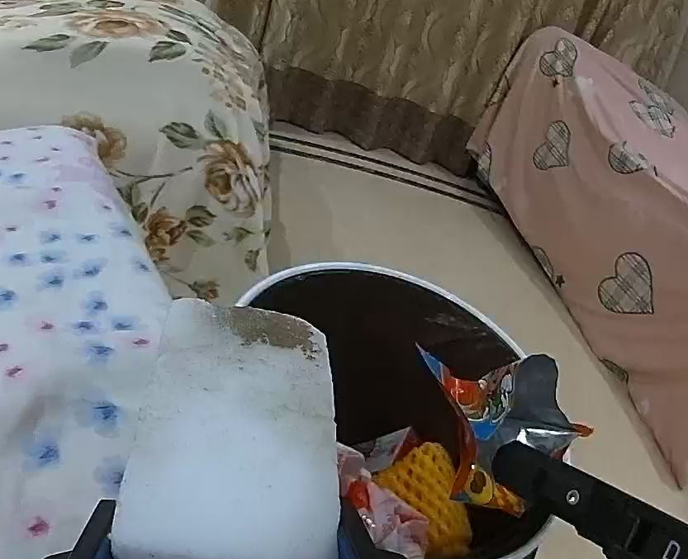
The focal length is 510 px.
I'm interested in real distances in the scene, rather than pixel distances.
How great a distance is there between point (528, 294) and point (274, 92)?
116.9 centimetres

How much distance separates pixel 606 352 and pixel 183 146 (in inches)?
49.89

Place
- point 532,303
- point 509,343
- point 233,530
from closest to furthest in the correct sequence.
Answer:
point 233,530, point 509,343, point 532,303

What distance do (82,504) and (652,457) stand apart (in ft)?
4.719

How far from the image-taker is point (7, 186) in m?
0.247

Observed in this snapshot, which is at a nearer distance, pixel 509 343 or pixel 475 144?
pixel 509 343

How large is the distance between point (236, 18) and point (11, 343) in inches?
73.40

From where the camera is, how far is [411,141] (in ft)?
6.882

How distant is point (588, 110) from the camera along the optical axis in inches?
59.77

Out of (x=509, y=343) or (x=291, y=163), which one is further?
(x=291, y=163)

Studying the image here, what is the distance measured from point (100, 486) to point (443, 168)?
2.187 m

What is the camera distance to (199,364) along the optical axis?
118mm

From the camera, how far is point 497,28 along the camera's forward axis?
1.834m

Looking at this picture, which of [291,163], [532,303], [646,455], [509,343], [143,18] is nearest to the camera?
[509,343]

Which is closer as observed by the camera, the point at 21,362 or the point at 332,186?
the point at 21,362

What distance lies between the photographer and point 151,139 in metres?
0.754

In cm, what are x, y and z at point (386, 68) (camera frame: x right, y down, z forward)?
(20.6, -83.7, 191.1)

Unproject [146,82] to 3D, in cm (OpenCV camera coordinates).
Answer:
(-29.3, -33.1, 73.6)

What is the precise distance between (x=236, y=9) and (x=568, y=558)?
1930mm

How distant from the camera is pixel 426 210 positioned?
5.698 feet

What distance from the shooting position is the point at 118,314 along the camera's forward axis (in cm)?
19.7

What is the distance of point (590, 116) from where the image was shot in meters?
1.501

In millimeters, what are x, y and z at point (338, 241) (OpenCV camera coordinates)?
(-13, -99, 1338)
